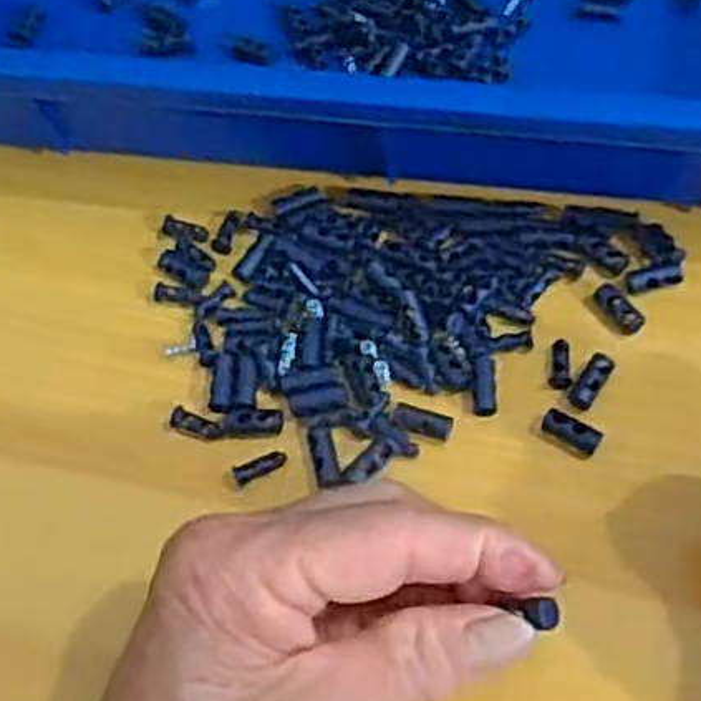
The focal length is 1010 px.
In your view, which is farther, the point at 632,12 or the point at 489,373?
the point at 632,12

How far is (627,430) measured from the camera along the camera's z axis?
12.21 inches

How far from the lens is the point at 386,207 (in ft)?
1.165

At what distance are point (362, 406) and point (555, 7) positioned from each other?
0.185 m

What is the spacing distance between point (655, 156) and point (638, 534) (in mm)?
120

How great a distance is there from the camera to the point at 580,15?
0.384 meters

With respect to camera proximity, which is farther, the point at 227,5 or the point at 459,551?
the point at 227,5

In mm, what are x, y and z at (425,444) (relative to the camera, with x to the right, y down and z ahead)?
(23, 29, 315)

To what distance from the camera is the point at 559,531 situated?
301mm

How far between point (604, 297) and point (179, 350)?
14.3cm

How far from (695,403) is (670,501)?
0.033 metres

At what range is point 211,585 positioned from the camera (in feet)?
0.745

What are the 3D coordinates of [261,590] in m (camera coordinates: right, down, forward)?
(-0.019, 0.053, 0.229)

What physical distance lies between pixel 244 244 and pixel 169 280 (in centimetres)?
2.9

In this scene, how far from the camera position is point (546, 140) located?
0.328 metres

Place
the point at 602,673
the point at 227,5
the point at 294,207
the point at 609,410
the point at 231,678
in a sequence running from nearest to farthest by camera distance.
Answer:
the point at 231,678
the point at 602,673
the point at 609,410
the point at 294,207
the point at 227,5

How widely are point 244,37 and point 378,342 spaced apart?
14.9 centimetres

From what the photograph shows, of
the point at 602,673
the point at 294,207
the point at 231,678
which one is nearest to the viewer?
the point at 231,678

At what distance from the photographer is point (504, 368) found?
1.064ft

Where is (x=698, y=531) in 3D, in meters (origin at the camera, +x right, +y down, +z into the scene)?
(0.101, 0.052, 0.291)

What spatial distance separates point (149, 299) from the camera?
0.355 metres

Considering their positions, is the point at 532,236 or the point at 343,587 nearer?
the point at 343,587

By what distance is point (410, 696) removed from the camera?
9.22 inches
